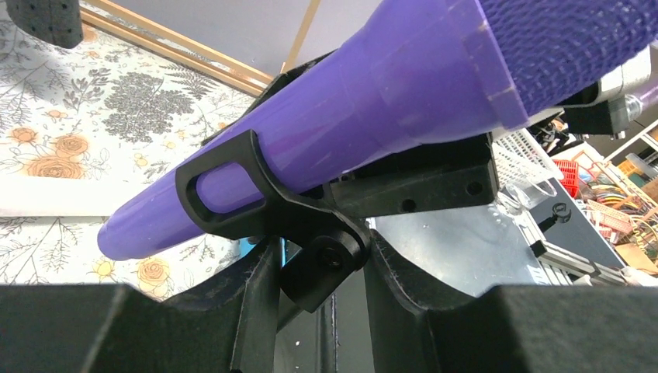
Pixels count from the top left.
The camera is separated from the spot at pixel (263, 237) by 12.5cm.
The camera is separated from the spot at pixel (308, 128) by 9.5cm.
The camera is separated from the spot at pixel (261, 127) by 10.3cm.
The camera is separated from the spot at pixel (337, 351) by 32.6cm.
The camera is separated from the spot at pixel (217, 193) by 11.3cm.
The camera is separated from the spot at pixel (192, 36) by 61.7cm.
